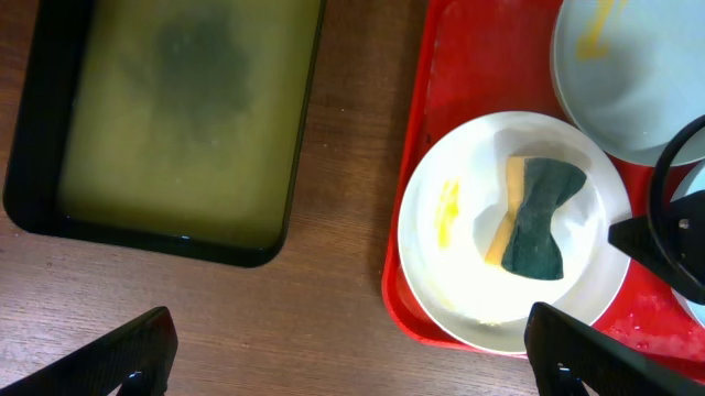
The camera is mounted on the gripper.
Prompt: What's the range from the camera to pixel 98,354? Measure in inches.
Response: 2.7

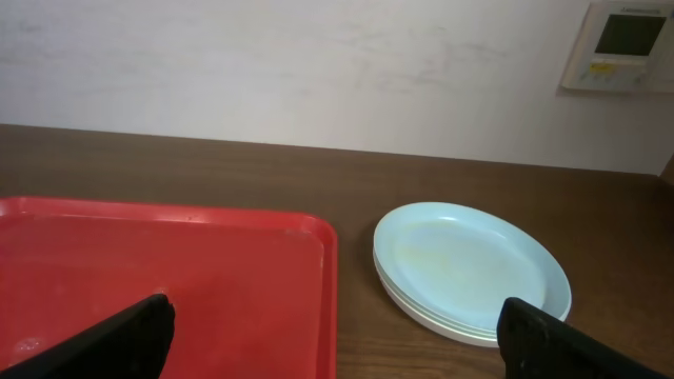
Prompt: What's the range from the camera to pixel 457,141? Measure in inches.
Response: 24.3

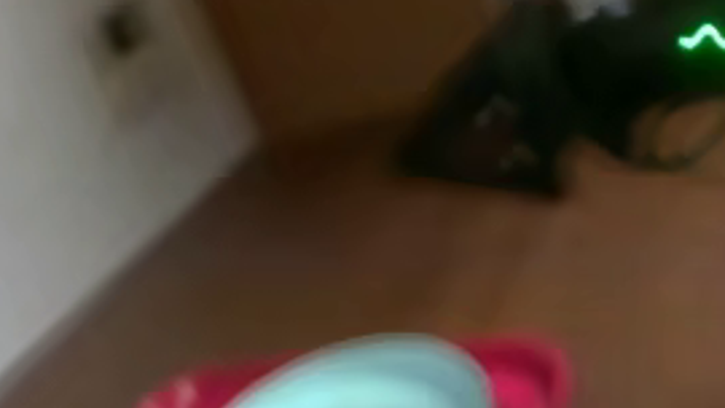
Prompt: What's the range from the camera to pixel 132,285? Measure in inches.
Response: 34.8

